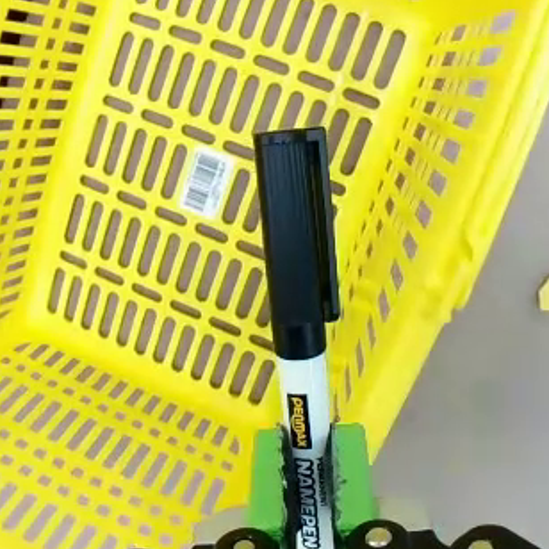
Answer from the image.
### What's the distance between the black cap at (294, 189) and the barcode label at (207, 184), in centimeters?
25.9 centimeters

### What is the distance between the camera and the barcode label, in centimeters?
38.2 centimeters

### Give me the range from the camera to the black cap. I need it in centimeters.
12.9 centimeters

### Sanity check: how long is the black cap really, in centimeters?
4.8 centimeters

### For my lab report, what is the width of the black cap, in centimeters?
1.4 centimeters

